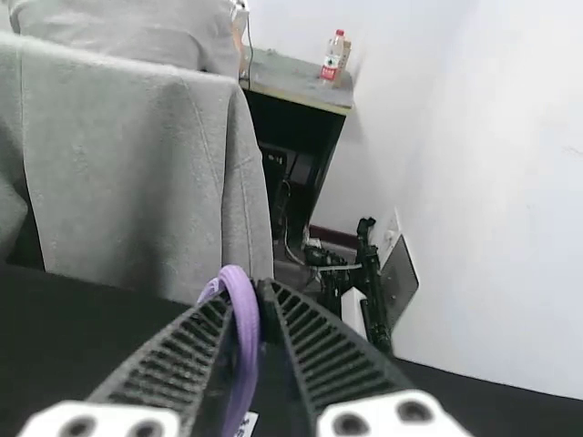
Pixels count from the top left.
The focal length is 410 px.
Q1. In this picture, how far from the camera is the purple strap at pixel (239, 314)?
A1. 11.7 cm.

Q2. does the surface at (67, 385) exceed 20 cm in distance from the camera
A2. Yes.

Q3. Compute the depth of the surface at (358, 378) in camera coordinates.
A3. 8.9 cm.

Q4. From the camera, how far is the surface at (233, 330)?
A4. 11.4 cm.

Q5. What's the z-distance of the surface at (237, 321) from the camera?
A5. 11.6 cm.

